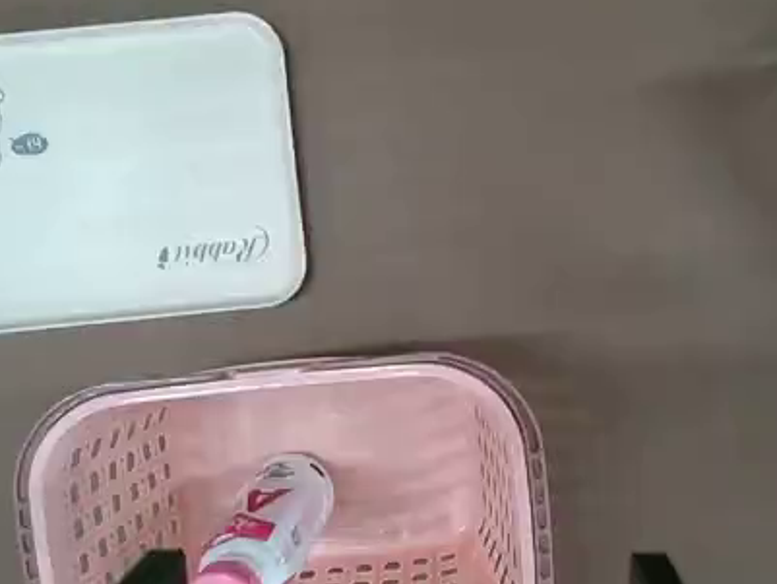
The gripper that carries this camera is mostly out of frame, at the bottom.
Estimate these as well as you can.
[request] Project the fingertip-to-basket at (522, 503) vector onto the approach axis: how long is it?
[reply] roughly 261 mm
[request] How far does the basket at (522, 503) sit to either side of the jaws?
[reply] right: 43 mm
